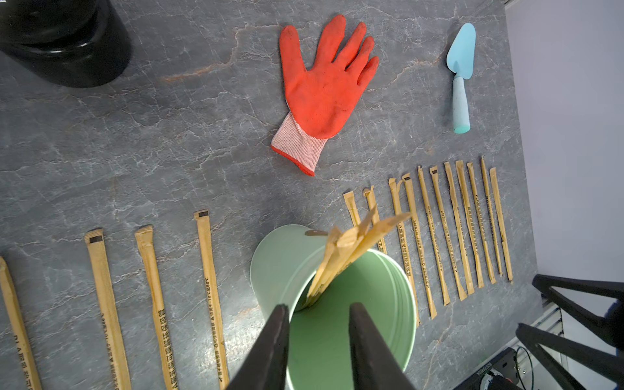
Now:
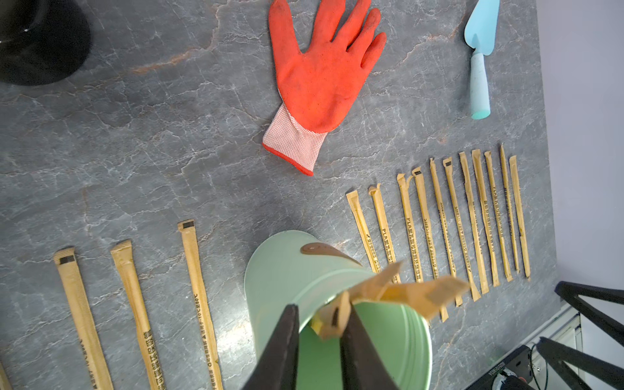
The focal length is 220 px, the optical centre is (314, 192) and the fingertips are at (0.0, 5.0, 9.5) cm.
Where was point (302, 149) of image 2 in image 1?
[305, 152]
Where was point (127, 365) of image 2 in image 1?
[141, 342]
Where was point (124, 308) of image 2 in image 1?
[142, 288]
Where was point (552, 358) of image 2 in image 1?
[529, 341]
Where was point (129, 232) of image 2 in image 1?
[151, 218]
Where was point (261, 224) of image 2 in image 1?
[267, 217]
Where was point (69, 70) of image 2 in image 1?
[111, 77]
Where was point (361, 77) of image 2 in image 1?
[357, 93]
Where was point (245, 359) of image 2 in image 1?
[248, 343]
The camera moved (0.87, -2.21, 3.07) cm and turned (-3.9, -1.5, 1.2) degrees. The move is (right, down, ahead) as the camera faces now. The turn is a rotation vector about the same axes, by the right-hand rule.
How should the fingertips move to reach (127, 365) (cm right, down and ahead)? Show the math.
Same point in image 1: (141, 342)
Lens distortion: small
With the camera's turn undone = (141, 342) rotated by (3.9, 1.5, -1.2) degrees = (160, 322)
Shift in y = 322 − 365 = -43 px
Pixels from centre = 322 − 192 = 130 px
Depth = (focal length × move down − pixels from centre × move ahead) / shift = (220 × (-2.21) − 130 × 3.07) / (-43) = (-486.2 − 399.1) / (-43) = -885.3 / (-43) = 20.6 cm
Right of the camera ≈ -17.7 cm
Down from the camera ≈ 15.2 cm
From the fingertips = (right, down, depth) − fingertips = (-17.7, 15.2, 20.6) − (0.0, 5.0, 9.5) = (-17.7, 10.2, 11.1) cm
Between the fingers? no
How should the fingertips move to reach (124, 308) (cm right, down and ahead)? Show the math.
Same point in image 1: (142, 288)
Lens distortion: small
With the camera's turn undone = (142, 288) rotated by (3.9, 1.5, -1.2) degrees = (157, 272)
Shift in y = 272 − 308 = -36 px
Pixels from centre = 272 − 192 = 80 px
Depth = (focal length × move down − pixels from centre × move ahead) / shift = (220 × (-2.21) − 80 × 3.07) / (-36) = (-486.2 − 245.6) / (-36) = -731.8 / (-36) = 20.3 cm
Right of the camera ≈ -17.6 cm
Down from the camera ≈ 10.1 cm
From the fingertips = (right, down, depth) − fingertips = (-17.6, 10.1, 20.3) − (0.0, 5.0, 9.5) = (-17.6, 5.1, 10.8) cm
Between the fingers? no
